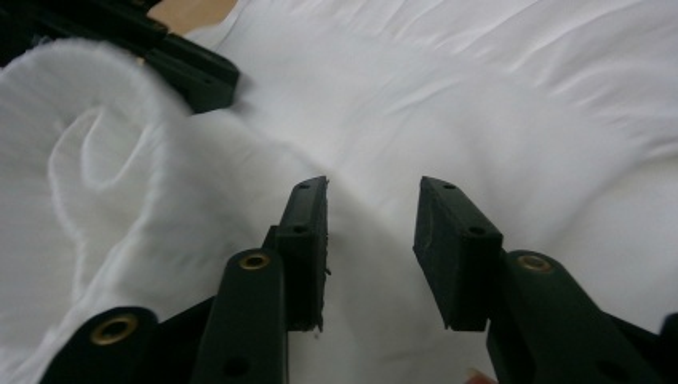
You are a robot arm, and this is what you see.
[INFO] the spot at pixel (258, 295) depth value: 6.1 centimetres
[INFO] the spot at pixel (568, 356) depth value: 4.9 centimetres
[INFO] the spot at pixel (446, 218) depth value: 7.9 centimetres
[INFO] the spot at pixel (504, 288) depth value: 6.7 centimetres
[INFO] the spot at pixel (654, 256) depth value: 12.8 centimetres
